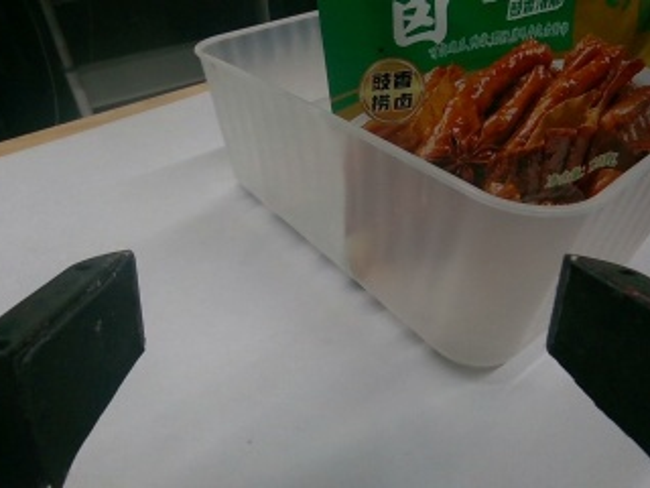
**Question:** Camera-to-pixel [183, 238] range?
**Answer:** approx. 26.6 cm

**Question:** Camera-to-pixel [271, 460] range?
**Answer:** approx. 16.5 cm

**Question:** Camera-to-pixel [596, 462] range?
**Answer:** approx. 16.4 cm

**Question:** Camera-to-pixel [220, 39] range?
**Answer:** approx. 26.6 cm

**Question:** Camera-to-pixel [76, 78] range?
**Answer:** approx. 144.0 cm

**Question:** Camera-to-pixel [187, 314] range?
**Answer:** approx. 22.1 cm

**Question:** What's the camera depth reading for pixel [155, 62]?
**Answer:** approx. 159.3 cm

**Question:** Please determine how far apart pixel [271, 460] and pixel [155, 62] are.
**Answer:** approx. 172.5 cm

